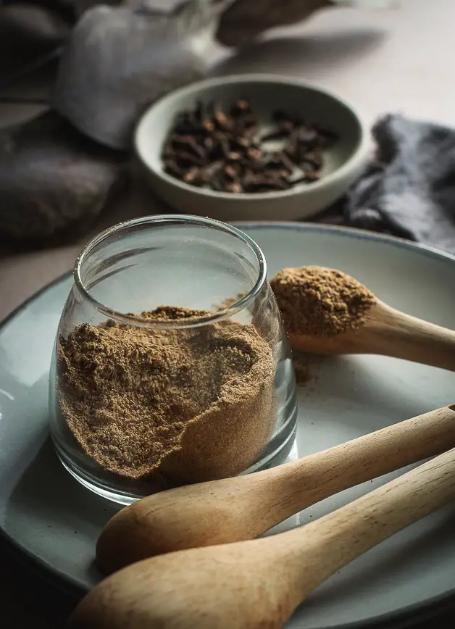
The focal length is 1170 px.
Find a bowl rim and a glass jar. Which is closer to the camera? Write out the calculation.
Bowl rim: at (256, 196), depth ~ 47.4 cm
Glass jar: at (171, 361), depth ~ 32.9 cm
Comparison: 32.9 < 47.4
Closer to the camera: glass jar
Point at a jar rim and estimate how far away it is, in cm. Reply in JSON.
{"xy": [173, 322], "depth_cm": 32.0}
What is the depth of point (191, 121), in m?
0.553
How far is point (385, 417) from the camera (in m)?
0.370
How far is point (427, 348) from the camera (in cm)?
37.4
